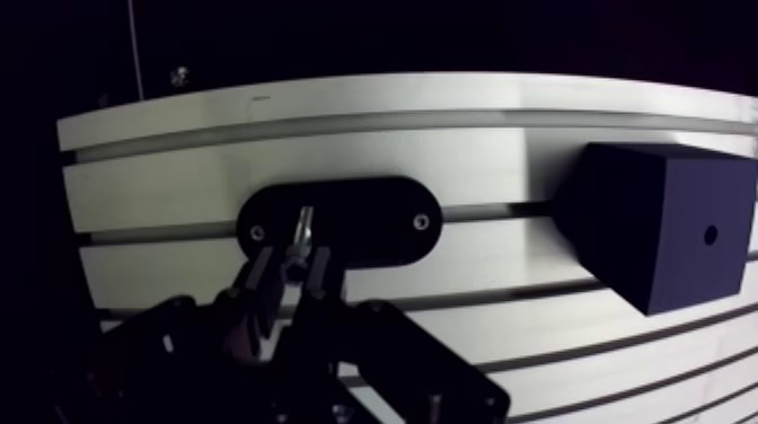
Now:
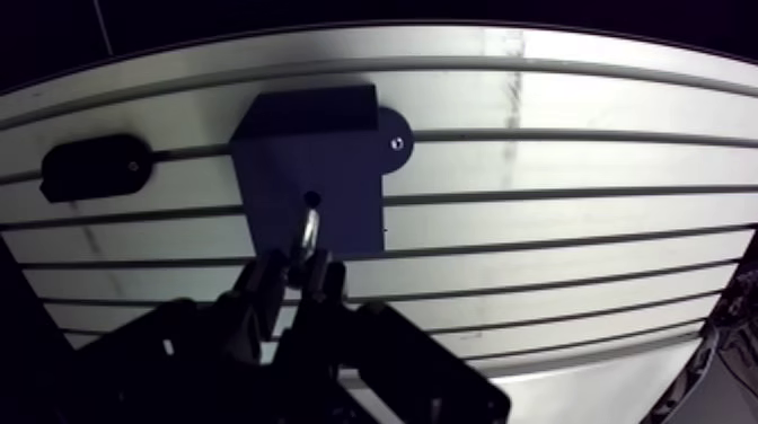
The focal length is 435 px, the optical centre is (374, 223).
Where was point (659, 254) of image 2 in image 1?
out of view
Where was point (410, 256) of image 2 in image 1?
[672, 335]
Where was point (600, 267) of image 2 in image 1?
out of view
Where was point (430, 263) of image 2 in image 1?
[685, 340]
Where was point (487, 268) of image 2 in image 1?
[721, 339]
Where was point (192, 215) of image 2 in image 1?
[469, 303]
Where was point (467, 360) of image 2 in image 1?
out of view
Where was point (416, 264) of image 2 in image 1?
[675, 343]
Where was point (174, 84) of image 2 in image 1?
[488, 118]
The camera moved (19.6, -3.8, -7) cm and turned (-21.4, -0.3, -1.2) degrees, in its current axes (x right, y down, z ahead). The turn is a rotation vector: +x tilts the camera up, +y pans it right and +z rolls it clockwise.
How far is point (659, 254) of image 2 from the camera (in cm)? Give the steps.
Match in image 1: out of view, so can't triangulate
Depth: about 35.4 cm
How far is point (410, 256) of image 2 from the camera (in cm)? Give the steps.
Match in image 1: (672, 335)
Lens distortion: too large to triangulate
Depth: about 34.3 cm
